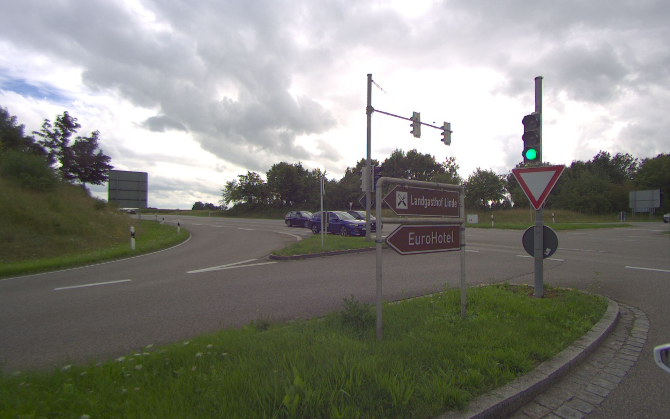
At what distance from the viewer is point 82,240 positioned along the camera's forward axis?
16.4m

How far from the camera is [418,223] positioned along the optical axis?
4.15 m

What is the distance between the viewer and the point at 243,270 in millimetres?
8911

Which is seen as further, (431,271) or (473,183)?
(473,183)

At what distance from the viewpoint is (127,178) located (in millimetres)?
38104

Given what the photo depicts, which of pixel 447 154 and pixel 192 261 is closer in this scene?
pixel 192 261

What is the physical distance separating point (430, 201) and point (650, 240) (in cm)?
1755

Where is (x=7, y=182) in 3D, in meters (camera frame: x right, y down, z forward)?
(-17.53, -1.49, 18.25)

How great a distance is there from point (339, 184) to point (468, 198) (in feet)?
73.7

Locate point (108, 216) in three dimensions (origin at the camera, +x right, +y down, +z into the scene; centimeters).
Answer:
(-1554, 29, 2329)

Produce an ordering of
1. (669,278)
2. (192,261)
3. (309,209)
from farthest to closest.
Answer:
(309,209) > (192,261) > (669,278)

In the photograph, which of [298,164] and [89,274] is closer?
[89,274]

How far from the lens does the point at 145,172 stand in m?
39.1

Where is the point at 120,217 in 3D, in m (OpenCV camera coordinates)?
(-16.03, 0.35, 25.36)

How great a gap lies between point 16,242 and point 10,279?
23.6 feet

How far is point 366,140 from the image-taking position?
52.0ft

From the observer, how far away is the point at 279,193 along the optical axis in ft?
229

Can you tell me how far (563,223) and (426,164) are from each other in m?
65.7

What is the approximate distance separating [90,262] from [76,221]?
8962mm

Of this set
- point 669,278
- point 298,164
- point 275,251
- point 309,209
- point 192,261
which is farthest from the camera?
point 298,164

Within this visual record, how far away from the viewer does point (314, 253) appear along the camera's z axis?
12162 millimetres

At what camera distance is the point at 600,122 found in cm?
556

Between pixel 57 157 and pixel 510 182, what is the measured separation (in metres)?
33.2
